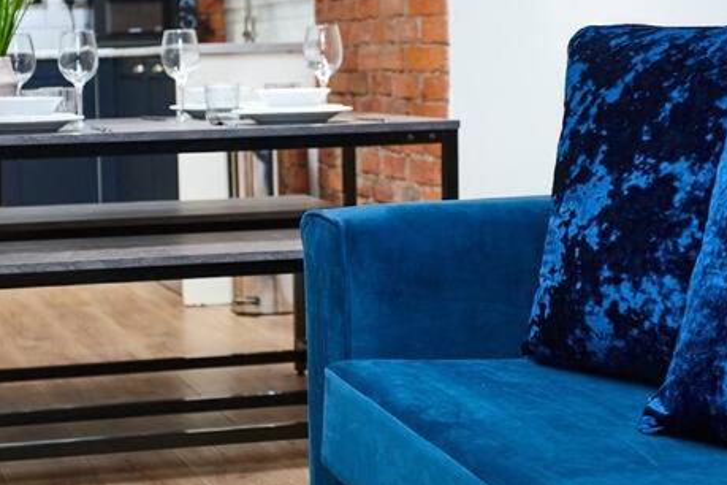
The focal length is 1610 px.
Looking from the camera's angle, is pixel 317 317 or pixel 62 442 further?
pixel 62 442

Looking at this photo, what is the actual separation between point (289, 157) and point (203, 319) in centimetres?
78

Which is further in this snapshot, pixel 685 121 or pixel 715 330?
pixel 685 121

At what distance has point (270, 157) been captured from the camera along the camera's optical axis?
17.7 feet

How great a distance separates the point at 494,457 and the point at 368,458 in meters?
0.33

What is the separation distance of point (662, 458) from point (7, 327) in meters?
3.66

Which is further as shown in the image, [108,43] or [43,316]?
[108,43]

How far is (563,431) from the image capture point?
173 cm

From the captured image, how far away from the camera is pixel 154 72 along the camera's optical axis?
6.47 m

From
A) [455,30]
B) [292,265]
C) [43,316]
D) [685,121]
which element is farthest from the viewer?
[43,316]

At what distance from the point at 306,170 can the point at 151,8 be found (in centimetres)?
161

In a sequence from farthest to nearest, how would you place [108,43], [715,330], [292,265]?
[108,43]
[292,265]
[715,330]

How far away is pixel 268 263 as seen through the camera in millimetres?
3146

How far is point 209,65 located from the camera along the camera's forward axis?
5.19m

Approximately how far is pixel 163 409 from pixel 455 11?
62.0 inches

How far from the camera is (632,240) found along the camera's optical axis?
197cm

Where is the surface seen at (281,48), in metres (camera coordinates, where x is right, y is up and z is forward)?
(-0.27, 0.64, 5.31)

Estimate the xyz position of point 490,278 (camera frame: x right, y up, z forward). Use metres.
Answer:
(0.17, -0.05, 2.23)

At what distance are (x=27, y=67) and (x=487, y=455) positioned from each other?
186 cm

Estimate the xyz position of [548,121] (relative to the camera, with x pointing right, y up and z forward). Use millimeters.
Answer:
(516, 338, 4511)

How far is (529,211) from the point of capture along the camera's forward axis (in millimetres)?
2264

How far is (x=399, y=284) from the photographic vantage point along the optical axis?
7.09 ft

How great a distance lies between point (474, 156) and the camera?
4.47 metres
